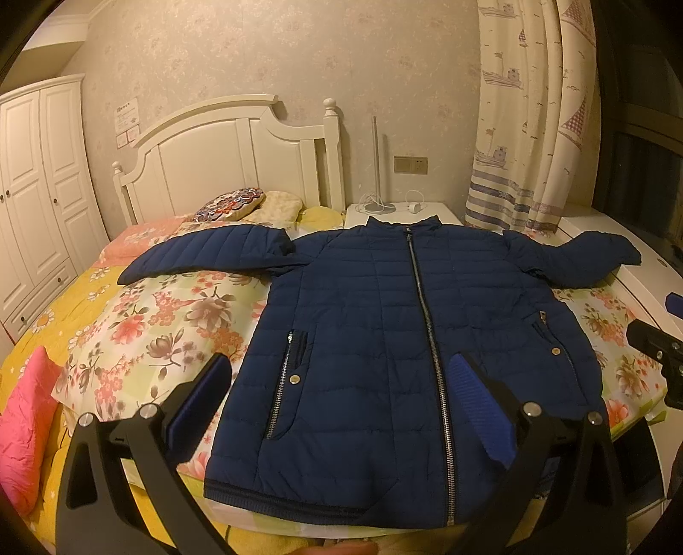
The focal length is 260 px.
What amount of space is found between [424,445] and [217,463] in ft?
0.73

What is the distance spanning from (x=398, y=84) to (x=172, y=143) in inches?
50.01

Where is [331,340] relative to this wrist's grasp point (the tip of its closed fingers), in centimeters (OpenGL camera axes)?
(-1.1, -4.7, -23.8)

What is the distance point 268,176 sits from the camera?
127.5cm

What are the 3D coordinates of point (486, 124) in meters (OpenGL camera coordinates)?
(0.628, 0.681, -0.852)

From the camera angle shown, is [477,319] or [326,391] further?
[477,319]

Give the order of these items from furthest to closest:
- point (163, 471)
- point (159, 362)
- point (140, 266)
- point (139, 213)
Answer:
point (139, 213) > point (140, 266) > point (159, 362) > point (163, 471)

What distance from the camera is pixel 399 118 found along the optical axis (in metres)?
1.11

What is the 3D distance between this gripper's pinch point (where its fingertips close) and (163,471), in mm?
100

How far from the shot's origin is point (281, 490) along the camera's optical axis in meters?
0.20

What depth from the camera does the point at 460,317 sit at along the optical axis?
0.39 m

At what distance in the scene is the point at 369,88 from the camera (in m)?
1.03

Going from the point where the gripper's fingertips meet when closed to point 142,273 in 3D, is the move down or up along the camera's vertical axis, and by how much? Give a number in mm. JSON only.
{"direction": "up", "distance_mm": 54}

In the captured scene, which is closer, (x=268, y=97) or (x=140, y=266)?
(x=140, y=266)

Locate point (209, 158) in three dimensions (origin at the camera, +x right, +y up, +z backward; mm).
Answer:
(-716, 684, -1207)

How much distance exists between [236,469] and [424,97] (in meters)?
1.48

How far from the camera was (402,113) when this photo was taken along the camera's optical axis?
1.09 m

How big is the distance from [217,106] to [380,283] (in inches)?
50.95

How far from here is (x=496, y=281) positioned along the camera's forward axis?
45.0 cm

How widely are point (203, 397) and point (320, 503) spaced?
0.660ft

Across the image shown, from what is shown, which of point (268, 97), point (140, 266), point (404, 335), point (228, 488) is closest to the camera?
point (228, 488)

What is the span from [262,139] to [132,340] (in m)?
1.18

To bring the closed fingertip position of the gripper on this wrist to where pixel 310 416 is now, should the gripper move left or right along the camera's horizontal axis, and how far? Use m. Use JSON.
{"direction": "left", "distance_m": 0.033}

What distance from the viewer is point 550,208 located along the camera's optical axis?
22.65 inches

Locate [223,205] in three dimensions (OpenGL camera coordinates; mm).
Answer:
(-508, 336, -1037)

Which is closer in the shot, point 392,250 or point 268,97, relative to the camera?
point 392,250

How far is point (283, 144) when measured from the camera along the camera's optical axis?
1.18 meters
